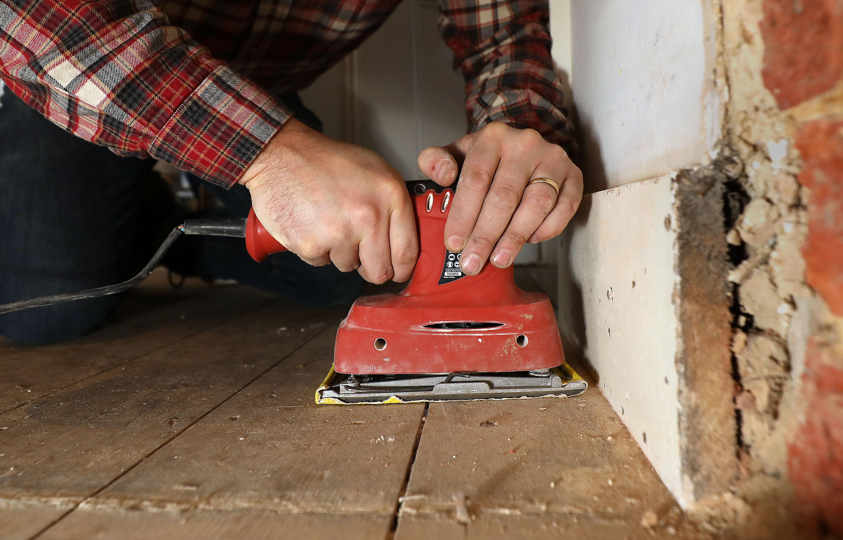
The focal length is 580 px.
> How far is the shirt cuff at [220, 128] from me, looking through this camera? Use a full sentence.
The camera is separated from the shirt cuff at [220, 128] by 45.0 centimetres.
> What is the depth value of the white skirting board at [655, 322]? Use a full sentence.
The camera is separated from the white skirting board at [655, 322] by 33.3 centimetres.
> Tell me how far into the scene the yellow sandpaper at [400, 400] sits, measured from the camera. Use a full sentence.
The yellow sandpaper at [400, 400] is at a depth of 45.8 centimetres.
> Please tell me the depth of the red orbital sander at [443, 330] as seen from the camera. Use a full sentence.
The camera's distance to the red orbital sander at [443, 330] comes out to 47.5 centimetres.
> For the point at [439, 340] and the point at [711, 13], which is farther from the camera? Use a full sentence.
Checking the point at [439, 340] against the point at [711, 13], the farther from the camera turns out to be the point at [439, 340].
